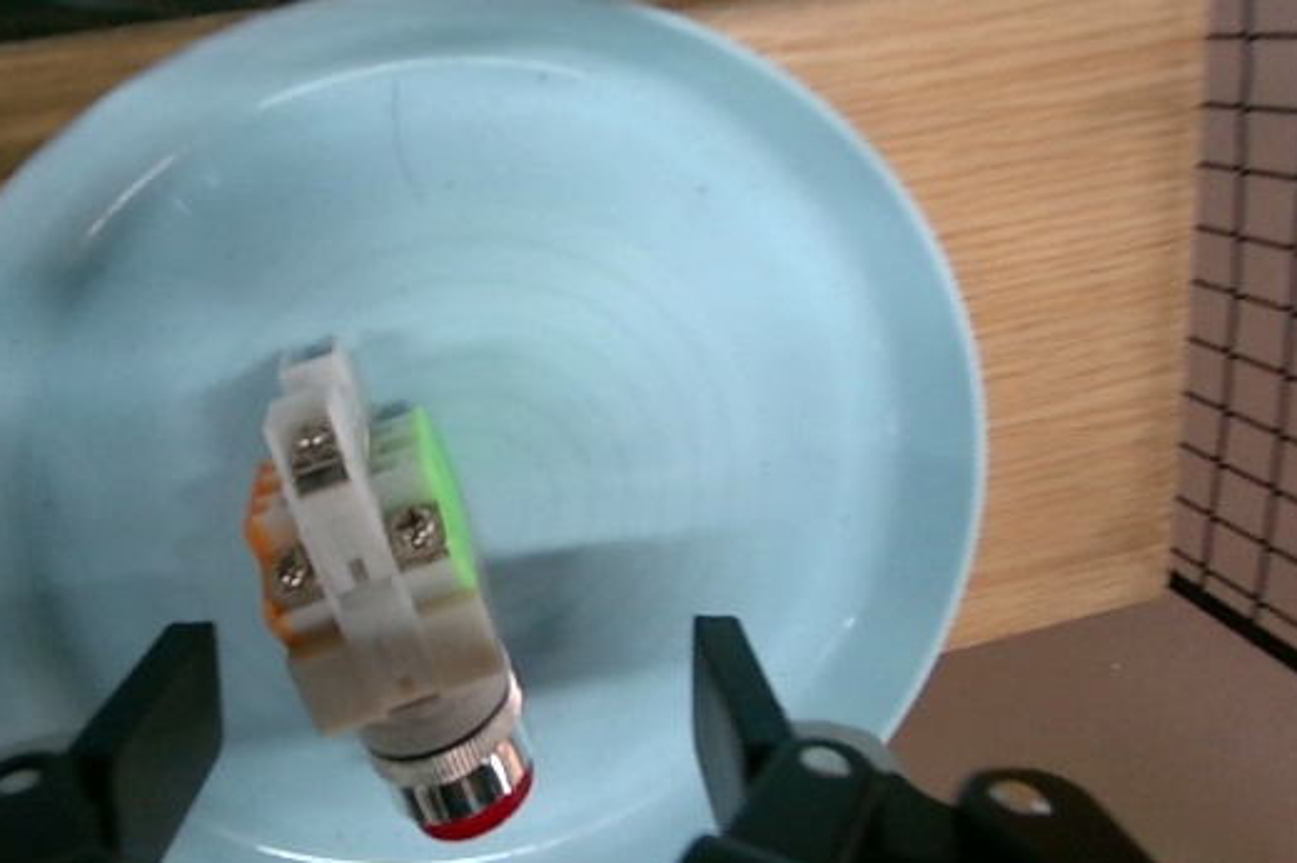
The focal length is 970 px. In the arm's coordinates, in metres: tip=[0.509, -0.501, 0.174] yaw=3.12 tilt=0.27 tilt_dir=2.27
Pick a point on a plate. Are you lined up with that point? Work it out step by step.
Plate: pixel (662, 230)
Spot straight below the gripper: (458, 655)
Offset right in the image ≈ 0.043 m
Offset up in the image ≈ 0.066 m
Image right, in the arm's axes = (cos(yaw), sin(yaw)) = (cos(3.12), sin(3.12)) = (-1.000, 0.022)
Image up, in the arm's axes = (-sin(yaw), cos(yaw)) = (-0.022, -1.000)
Move = offset right · image right + offset up · image up = 0.043 · (-1.000, 0.022) + 0.066 · (-0.022, -1.000) = (-0.044, -0.065) m
Target = tip + move = (0.509, -0.501) + (-0.044, -0.065) = (0.465, -0.566) m
Length of the move = √((-0.044)² + (-0.065)²) = 0.078 m
Lined up (within 0.02 m)? 0.078 ≥ 0.02, so no
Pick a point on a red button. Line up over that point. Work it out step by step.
Red button: pixel (377, 607)
Spot straight below the gripper: (458, 655)
Offset right in the image ≈ -0.013 m
Offset up in the image ≈ 0.023 m
Image right, in the arm's axes = (cos(yaw), sin(yaw)) = (cos(3.12), sin(3.12)) = (-1.000, 0.022)
Image up, in the arm's axes = (-sin(yaw), cos(yaw)) = (-0.022, -1.000)
Move = offset right · image right + offset up · image up = -0.013 · (-1.000, 0.022) + 0.023 · (-0.022, -1.000) = (0.012, -0.023) m
Target = tip + move = (0.509, -0.501) + (0.012, -0.023) = (0.521, -0.524) m
Length of the move = √(0.012² + (-0.023)²) = 0.026 m
Lined up to begin with (within 0.02 m)? 0.026 ≥ 0.02, so no
